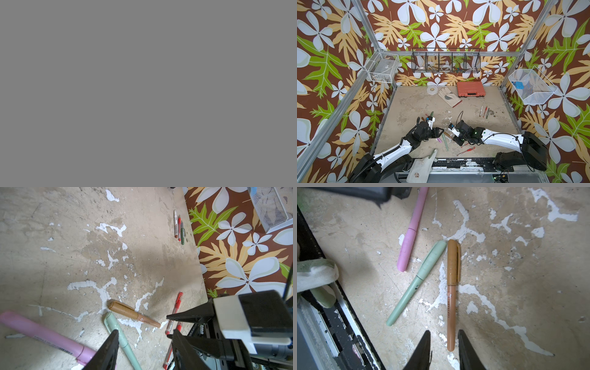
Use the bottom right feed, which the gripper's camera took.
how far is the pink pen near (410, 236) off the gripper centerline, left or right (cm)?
Roughly 4.8 cm to the left for the pink pen near (410, 236).

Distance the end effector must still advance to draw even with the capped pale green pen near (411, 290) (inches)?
2.2 in along the approach axis.

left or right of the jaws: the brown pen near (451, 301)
Going by the photo, right.

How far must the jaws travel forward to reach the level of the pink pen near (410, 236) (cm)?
Estimated 9.3 cm.

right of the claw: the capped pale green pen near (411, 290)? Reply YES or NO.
NO

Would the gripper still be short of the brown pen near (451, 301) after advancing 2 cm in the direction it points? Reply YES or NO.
YES

